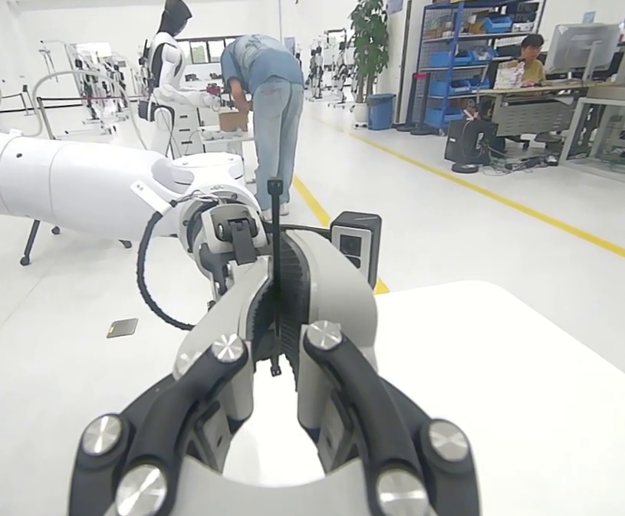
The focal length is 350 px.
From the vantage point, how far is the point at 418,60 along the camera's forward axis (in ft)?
15.393

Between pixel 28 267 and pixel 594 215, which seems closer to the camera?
pixel 28 267

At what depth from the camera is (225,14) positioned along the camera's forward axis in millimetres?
5614

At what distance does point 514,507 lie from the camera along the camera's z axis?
1.201ft

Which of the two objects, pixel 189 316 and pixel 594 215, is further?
pixel 594 215

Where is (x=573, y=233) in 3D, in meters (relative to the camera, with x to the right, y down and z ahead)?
(1.658, -0.162, 2.416)

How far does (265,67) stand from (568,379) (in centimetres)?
189.7

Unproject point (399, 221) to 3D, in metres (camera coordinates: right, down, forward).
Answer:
(0.616, -0.274, 2.604)

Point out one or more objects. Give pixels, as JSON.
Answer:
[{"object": "zip tie", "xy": [276, 213]}]

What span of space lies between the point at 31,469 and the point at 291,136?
6.375 feet

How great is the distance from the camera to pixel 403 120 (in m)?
5.143

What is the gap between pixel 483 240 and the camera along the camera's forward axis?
7.668 feet

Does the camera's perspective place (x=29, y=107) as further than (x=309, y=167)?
Yes

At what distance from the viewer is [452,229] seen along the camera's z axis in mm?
2468

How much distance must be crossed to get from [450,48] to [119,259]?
177.39 inches

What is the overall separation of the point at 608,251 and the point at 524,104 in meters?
1.985

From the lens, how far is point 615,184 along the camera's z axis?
318.0cm

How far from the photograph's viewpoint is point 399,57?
188.90 inches
